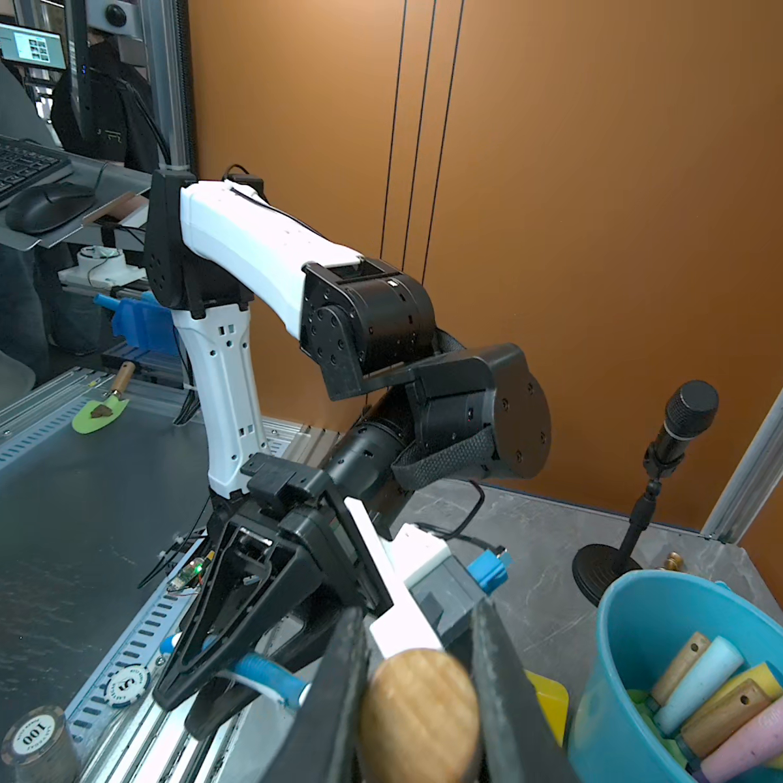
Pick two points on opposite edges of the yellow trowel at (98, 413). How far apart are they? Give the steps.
Real size: about 13.6 cm
Edges: (81, 433), (130, 379)
Size in pixels = sqrt((130 - 81)^2 + (433 - 379)^2) = 73 px
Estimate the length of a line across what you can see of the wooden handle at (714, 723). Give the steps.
Real size: about 8.1 cm
Edges: (688, 746), (760, 687)
Size in pixels = sqrt((760 - 688)^2 + (746 - 687)^2) = 93 px
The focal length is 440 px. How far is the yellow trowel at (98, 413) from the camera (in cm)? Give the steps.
Distance = focal length * real size / size in pixels = 440 * 13.6 / 73 = 82.0 cm
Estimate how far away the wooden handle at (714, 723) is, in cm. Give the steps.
Distance = focal length * real size / size in pixels = 440 * 8.1 / 93 = 38.3 cm
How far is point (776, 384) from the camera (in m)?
0.71
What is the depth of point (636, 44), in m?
0.55
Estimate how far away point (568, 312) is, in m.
0.71
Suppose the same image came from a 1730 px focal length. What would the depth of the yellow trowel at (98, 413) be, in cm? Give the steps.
Distance = focal length * real size / size in pixels = 1730 * 13.6 / 73 = 322.3 cm
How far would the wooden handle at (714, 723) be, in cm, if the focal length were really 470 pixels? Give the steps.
Distance = focal length * real size / size in pixels = 470 * 8.1 / 93 = 40.9 cm
